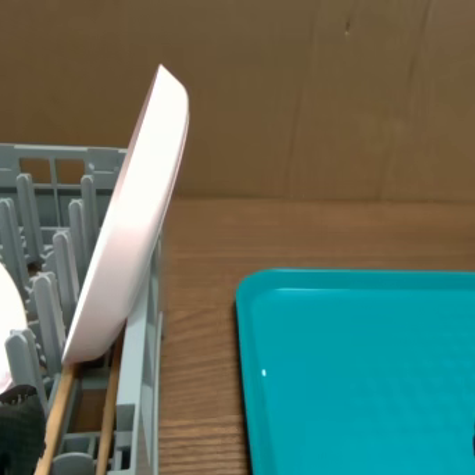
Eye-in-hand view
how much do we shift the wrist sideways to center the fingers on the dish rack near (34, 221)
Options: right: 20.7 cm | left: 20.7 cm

left: 20.7 cm

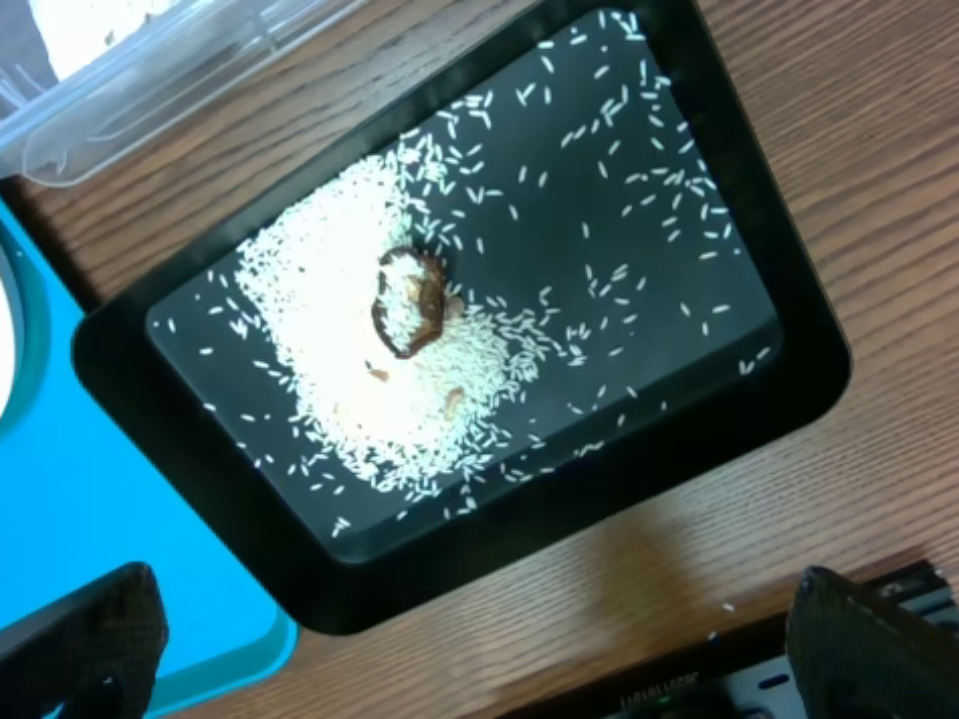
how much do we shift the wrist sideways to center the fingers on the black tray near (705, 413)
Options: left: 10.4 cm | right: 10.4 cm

right: 10.4 cm

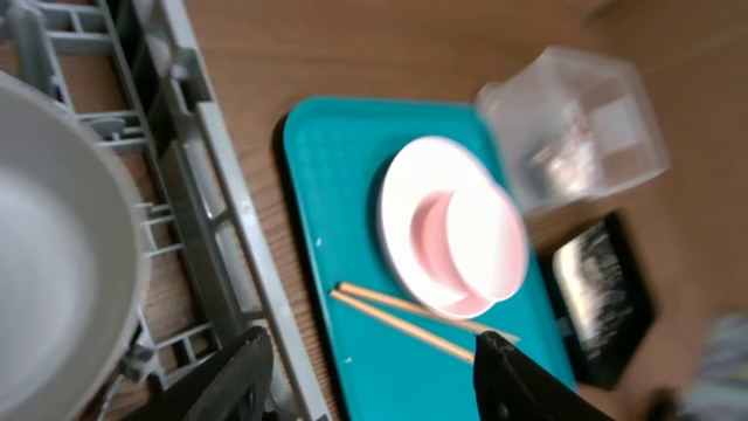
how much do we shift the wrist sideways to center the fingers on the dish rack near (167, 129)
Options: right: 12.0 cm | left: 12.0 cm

left: 12.0 cm

